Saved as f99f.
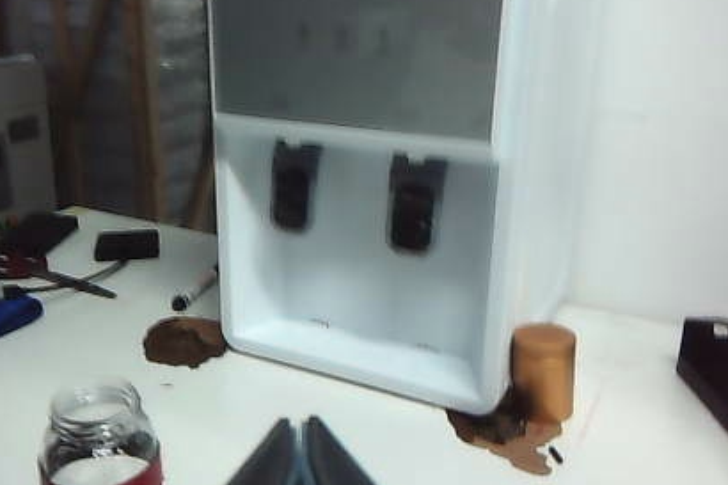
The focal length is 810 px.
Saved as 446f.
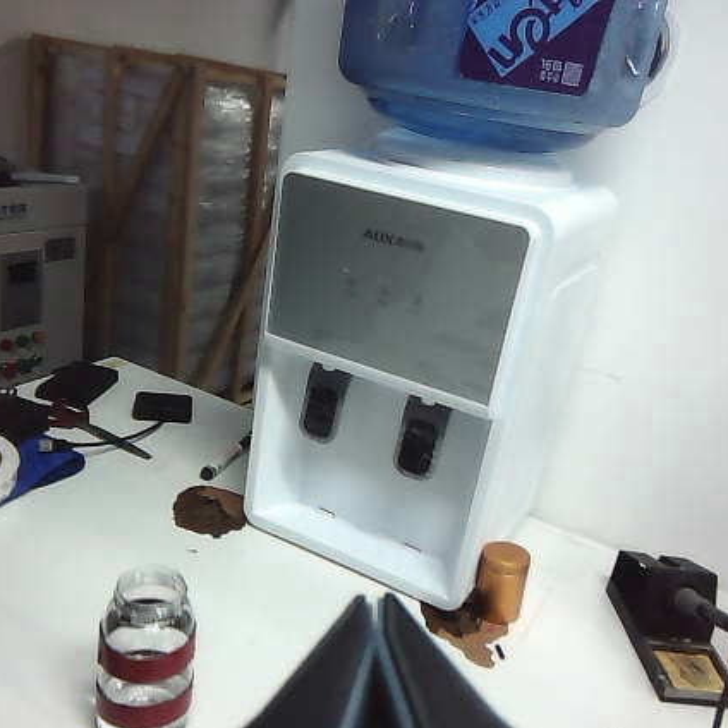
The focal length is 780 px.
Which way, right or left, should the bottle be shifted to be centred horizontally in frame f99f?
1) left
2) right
2)
